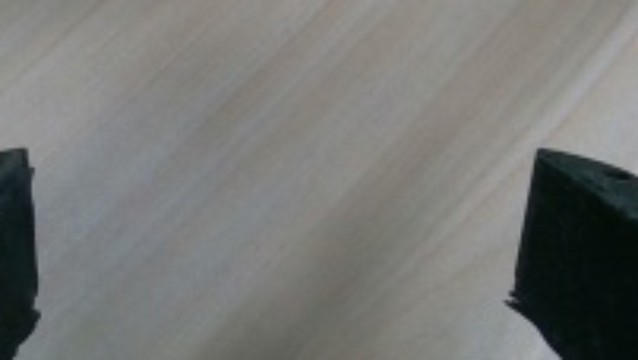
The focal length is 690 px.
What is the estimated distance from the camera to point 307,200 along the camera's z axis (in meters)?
0.165

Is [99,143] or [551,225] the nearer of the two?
[551,225]

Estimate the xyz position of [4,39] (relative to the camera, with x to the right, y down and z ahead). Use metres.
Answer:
(-0.084, -0.037, 0.171)

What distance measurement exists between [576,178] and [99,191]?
109 millimetres

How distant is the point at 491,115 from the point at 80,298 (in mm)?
109

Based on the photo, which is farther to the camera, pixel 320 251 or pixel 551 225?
pixel 320 251

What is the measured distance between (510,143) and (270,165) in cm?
5.9

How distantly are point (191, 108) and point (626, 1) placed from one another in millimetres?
120

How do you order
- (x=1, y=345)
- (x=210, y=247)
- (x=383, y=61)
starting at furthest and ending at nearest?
(x=383, y=61) → (x=210, y=247) → (x=1, y=345)

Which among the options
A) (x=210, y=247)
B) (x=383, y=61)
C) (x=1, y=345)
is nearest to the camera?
(x=1, y=345)

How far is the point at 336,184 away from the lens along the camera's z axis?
0.167m

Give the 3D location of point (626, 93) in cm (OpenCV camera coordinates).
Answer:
(7.6, -2.2, 18.4)

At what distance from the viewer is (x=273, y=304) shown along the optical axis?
0.156m

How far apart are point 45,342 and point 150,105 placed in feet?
0.203

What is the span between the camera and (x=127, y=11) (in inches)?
7.00

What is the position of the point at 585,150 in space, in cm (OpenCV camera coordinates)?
(6.4, -0.8, 17.7)

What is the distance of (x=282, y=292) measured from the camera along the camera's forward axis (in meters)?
0.157

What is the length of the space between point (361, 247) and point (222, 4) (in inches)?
2.92

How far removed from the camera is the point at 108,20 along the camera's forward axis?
6.94 inches

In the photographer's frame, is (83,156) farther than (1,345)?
Yes

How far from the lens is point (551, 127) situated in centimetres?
17.8

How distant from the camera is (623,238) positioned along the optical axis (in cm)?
8.4

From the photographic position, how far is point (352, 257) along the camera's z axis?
0.162 meters
